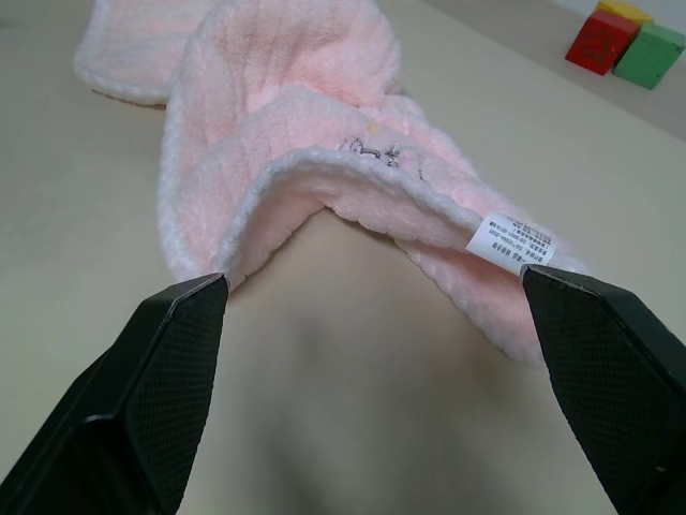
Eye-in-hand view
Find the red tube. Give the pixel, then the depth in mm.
not in this picture

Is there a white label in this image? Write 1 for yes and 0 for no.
1

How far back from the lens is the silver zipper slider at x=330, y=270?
not in the image

